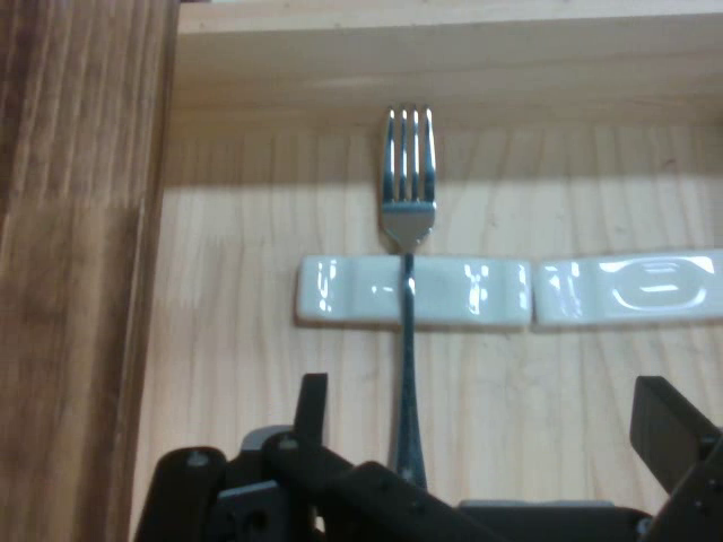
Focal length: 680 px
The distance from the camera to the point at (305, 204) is 36.7 cm.
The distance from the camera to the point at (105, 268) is 23.7 cm.
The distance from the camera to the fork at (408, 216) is 35.0 cm.
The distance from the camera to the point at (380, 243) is 35.6 cm.
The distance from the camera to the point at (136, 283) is 23.7 cm.
